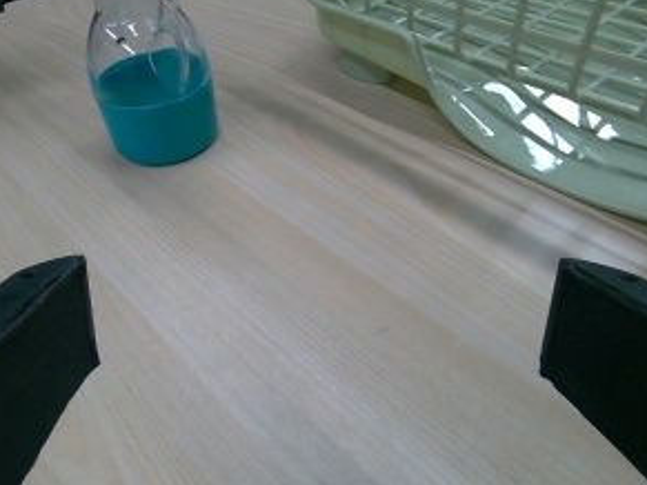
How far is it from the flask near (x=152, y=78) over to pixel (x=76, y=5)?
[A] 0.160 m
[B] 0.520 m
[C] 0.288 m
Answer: [C]
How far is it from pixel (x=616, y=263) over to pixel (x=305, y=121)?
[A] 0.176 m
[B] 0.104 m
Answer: [A]
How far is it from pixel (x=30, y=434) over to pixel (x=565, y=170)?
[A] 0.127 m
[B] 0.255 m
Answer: [B]
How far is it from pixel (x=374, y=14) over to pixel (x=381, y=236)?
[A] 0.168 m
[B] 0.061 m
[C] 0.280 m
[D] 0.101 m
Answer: [A]
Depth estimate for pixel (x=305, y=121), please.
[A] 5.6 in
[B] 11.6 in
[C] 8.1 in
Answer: [B]
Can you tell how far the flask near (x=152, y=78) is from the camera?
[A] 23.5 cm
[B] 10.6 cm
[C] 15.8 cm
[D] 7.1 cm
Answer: [A]
